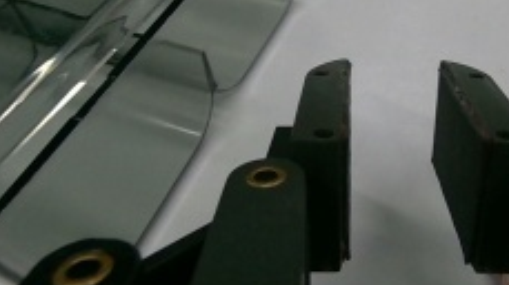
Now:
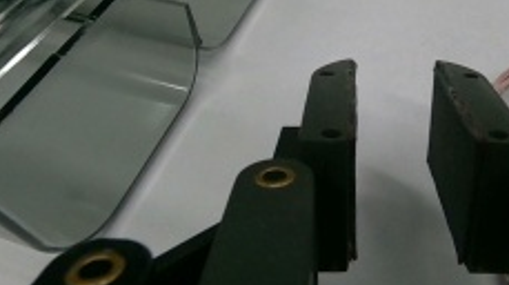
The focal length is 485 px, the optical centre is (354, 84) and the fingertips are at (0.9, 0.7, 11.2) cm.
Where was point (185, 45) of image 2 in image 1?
[201, 89]
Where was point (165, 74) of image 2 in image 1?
[181, 118]
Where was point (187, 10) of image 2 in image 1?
[204, 56]
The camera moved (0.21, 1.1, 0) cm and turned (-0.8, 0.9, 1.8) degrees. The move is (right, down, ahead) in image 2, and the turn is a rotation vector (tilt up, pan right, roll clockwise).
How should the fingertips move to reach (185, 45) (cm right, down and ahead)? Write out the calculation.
Match in image 1: (201, 89)
Lens distortion: small
Without the rotation = (201, 89) rotated by (0.8, -0.9, -1.8) degrees = (193, 87)
Parallax in y = 87 - 45 = 42 px
Pixels from centre = 87 - 84 = 3 px
Depth = (focal length * move down - pixels from centre * move ahead) / parallax = (485 * 1.1 - 3 * 0) / 42 = (533.5 - 0) / 42 = 533.5 / 42 = 12.7 cm
Right of the camera = (x - centre x) * depth / focal length = (185 - 354) * 12.7 / 485 = -4.4 cm
Down from the camera = (y - centre y) * depth / focal length = (45 - 84) * 12.7 / 485 = -1.0 cm
From the fingertips = (right, down, depth) - fingertips = (-4.4, -1.0, 12.7) - (0.9, 0.7, 11.2) = (-5.3, -1.7, 1.5) cm
Between the fingers? no
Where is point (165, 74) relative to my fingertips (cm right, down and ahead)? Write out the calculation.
Match in image 1: (181, 118)
Lens distortion: small
Without the rotation = (181, 118) rotated by (0.8, -0.9, -1.8) degrees = (174, 117)
Parallax in y = 117 - 74 = 43 px
Pixels from centre = 117 - 84 = 33 px
Depth = (focal length * move down - pixels from centre * move ahead) / parallax = (485 * 1.1 - 33 * 0) / 43 = (533.5 - 0) / 43 = 533.5 / 43 = 12.4 cm
Right of the camera = (x - centre x) * depth / focal length = (165 - 354) * 12.4 / 485 = -4.8 cm
Down from the camera = (y - centre y) * depth / focal length = (74 - 84) * 12.4 / 485 = -0.3 cm
From the fingertips = (right, down, depth) - fingertips = (-4.8, -0.3, 12.4) - (0.9, 0.7, 11.2) = (-5.7, -1.0, 1.2) cm
Between the fingers? no
